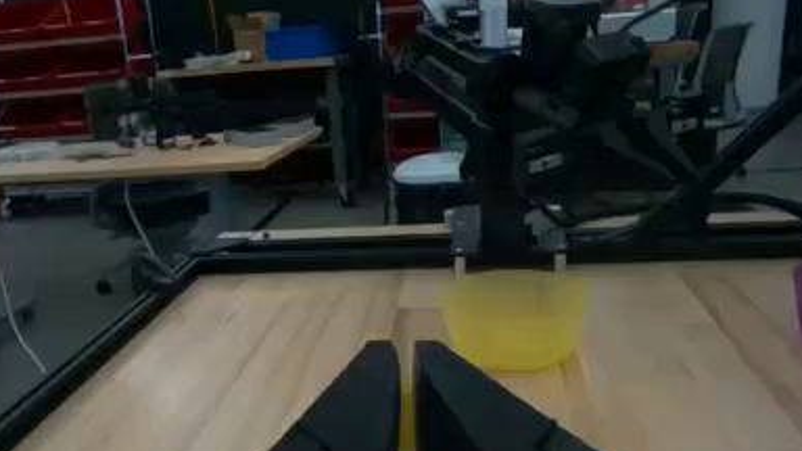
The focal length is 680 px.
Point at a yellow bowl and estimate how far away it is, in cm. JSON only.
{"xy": [512, 310], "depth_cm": 61.2}
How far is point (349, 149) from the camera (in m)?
4.55
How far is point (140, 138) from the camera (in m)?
2.62
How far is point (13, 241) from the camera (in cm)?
450.1
